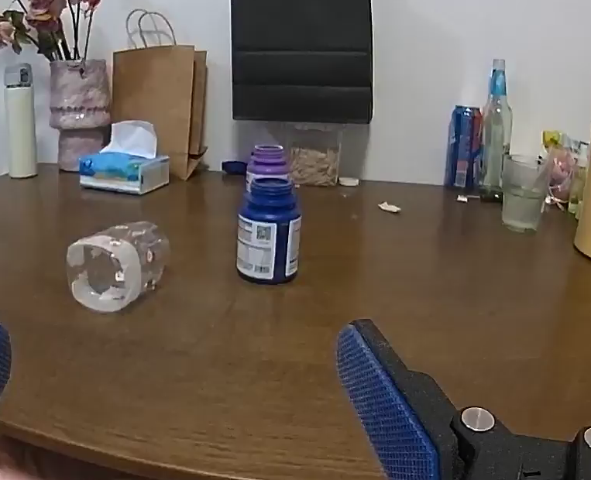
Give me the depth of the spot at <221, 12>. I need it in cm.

88.1

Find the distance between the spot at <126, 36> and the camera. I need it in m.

0.902

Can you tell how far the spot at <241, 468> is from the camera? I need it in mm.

246

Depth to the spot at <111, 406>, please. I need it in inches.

11.0

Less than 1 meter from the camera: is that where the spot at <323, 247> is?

yep

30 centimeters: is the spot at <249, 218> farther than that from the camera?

yep

